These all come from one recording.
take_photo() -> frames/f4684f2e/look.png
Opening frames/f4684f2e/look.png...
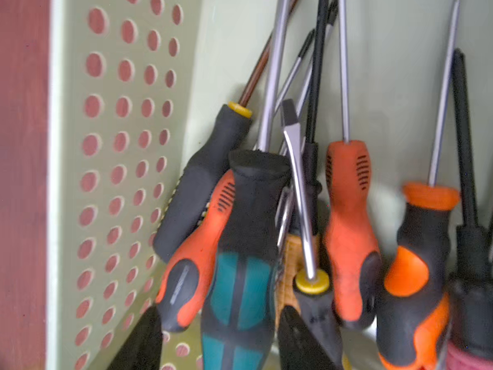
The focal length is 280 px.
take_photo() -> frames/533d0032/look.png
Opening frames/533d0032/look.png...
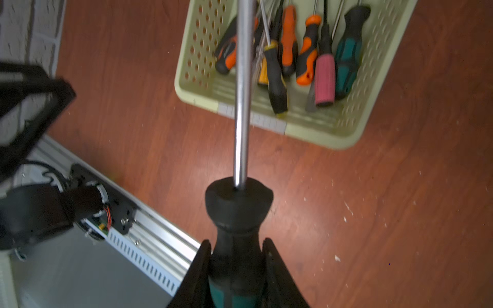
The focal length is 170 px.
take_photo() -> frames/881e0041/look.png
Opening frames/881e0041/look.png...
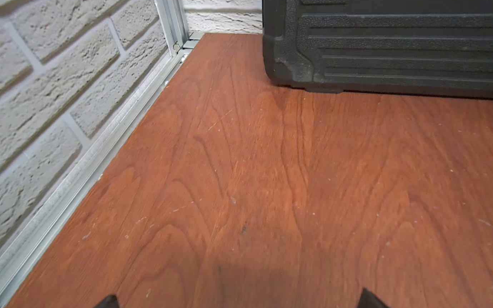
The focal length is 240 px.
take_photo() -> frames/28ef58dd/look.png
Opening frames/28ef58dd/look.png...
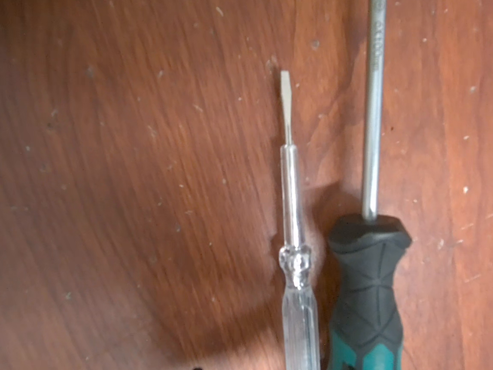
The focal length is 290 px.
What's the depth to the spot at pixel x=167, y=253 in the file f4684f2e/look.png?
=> about 15.9 cm
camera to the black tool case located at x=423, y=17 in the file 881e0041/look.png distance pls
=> about 19.9 cm
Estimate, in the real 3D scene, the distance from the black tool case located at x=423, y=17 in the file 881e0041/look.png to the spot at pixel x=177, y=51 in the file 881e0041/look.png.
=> about 35.3 cm
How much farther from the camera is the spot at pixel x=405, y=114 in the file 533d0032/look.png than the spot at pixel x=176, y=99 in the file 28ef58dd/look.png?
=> 11.1 cm
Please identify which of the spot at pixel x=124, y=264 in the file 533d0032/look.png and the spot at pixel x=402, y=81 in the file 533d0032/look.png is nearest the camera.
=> the spot at pixel x=402, y=81 in the file 533d0032/look.png
